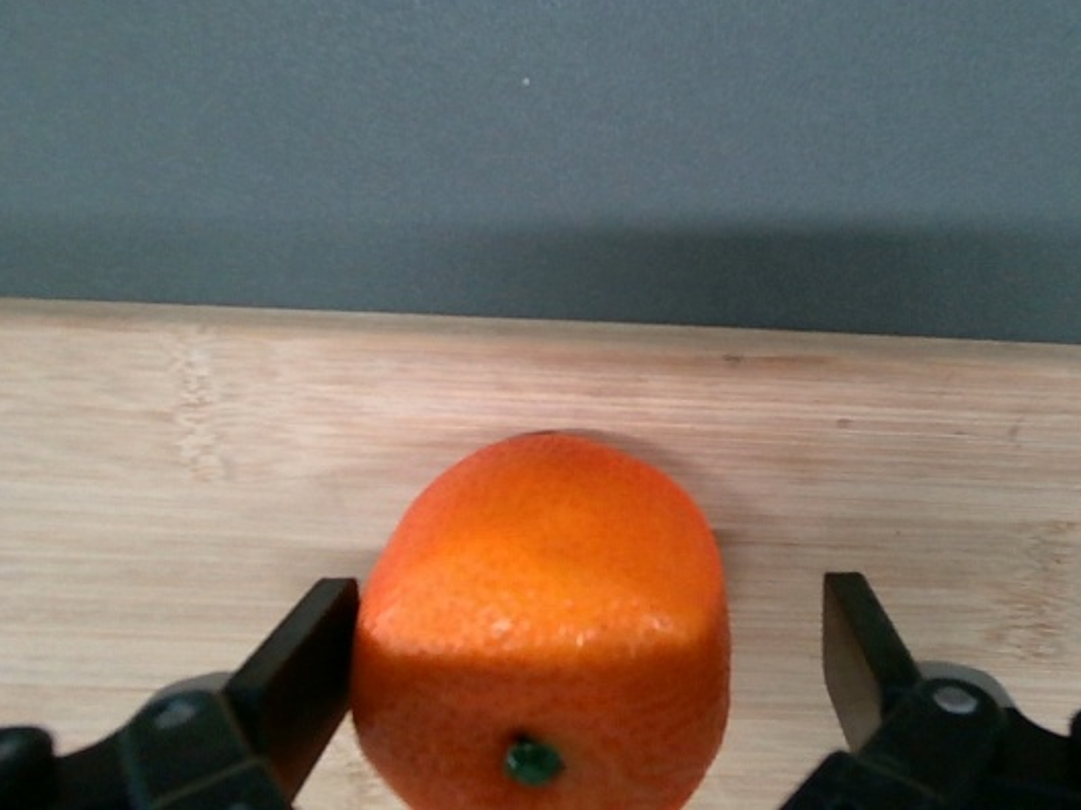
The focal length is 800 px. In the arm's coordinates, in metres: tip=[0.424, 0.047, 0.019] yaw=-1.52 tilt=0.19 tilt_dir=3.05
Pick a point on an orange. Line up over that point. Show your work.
Orange: pixel (542, 616)
Going straight down, the gripper lands at: (596, 627)
Error right in the picture ≈ -0.005 m
Error up in the picture ≈ 0.028 m
Picture right, in the arm's axes = (cos(yaw), sin(yaw)) = (cos(-1.52), sin(-1.52)) = (0.051, -0.999)
Picture up, in the arm's axes = (-sin(yaw), cos(yaw)) = (0.999, 0.051)
Move = error right × picture right + error up × picture up = -0.005 × (0.051, -0.999) + 0.028 × (0.999, 0.051) = (0.028, 0.006) m
New position = tip + move = (0.424, 0.047) + (0.028, 0.006) = (0.452, 0.053) m
Length of the move = √(0.028² + 0.006²) = 0.029 m
Already lined up (within 0.02 m)? 0.029 ≥ 0.02, so no
